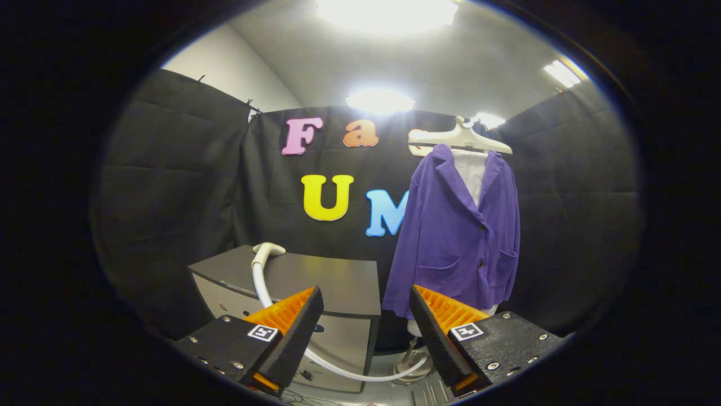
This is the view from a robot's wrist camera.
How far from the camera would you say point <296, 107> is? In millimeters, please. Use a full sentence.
The range from the camera to point <296, 107> is 2348 mm.
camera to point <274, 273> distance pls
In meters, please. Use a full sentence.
The camera sees point <274, 273> at a depth of 0.439 m.
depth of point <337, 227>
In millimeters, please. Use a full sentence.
Point <337, 227> is at a depth of 1069 mm.
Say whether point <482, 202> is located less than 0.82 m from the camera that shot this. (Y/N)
Y
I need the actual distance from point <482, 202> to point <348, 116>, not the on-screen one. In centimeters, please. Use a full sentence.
The distance separating point <482, 202> and point <348, 116> is roughly 106.8 cm.
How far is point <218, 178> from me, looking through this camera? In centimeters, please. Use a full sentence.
Along the camera's viewing axis, point <218, 178> is 87.3 cm out.
